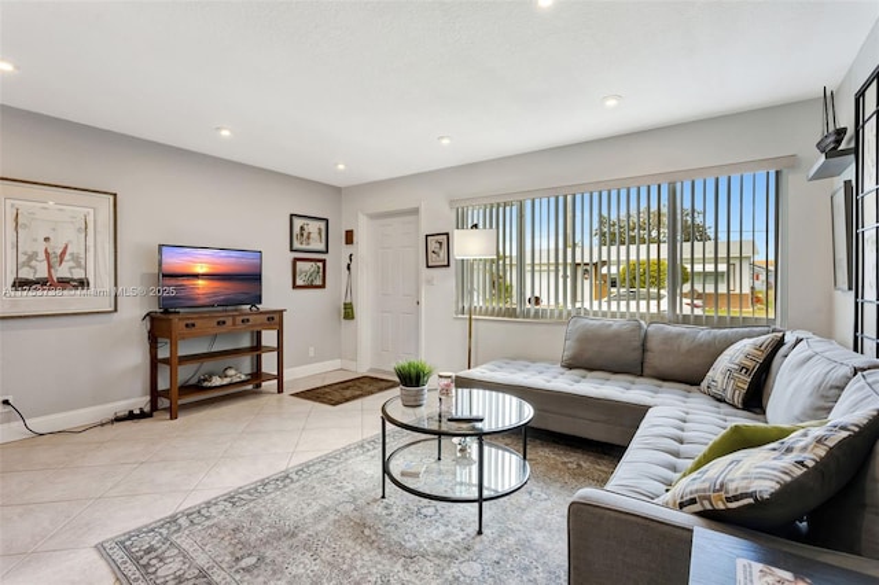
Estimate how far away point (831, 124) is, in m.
2.143
